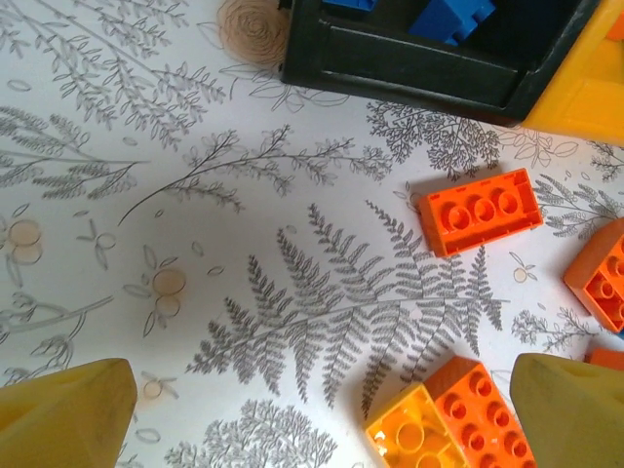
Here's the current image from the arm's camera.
[INFO] the red-orange brick at column 478, row 210 - width: 3.2 cm.
[INFO] closer one (the black bin at column 409, row 63, the red-orange brick at column 478, row 210): The black bin.
[INFO] the yellow brick at column 419, row 434 distance to camera: 15.8 cm.
